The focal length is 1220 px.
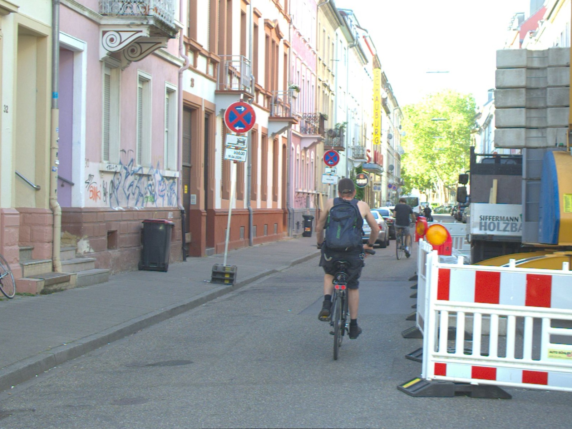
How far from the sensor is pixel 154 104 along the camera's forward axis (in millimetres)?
25763

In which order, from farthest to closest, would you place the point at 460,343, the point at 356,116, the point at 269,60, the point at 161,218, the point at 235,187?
the point at 356,116, the point at 269,60, the point at 235,187, the point at 161,218, the point at 460,343

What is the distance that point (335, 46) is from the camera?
6425 cm

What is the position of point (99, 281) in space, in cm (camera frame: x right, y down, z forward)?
(-305, 108, 1997)

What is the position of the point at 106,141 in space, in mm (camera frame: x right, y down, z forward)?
(-3196, -1294, 21796)

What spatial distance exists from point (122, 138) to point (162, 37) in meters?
2.06

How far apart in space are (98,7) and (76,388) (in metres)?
11.5

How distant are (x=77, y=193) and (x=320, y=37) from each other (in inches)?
1477

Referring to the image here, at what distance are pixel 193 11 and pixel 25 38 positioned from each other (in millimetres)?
11469

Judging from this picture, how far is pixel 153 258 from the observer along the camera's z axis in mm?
24732

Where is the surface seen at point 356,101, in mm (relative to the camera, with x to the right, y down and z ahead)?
(4539, -7239, 79120)

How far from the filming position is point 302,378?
10913 mm

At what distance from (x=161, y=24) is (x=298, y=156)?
2746 cm

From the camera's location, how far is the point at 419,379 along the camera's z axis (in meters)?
10.8

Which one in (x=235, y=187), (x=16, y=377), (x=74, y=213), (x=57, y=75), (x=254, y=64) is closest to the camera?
(x=16, y=377)

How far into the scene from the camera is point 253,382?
10.7 metres

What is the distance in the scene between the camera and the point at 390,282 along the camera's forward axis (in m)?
23.6

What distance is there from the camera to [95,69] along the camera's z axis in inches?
826

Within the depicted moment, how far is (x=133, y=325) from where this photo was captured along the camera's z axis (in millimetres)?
15020

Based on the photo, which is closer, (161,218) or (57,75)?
(57,75)

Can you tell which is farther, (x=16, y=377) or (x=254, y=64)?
(x=254, y=64)

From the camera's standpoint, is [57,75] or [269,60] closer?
[57,75]

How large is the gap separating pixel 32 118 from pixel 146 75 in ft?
18.8
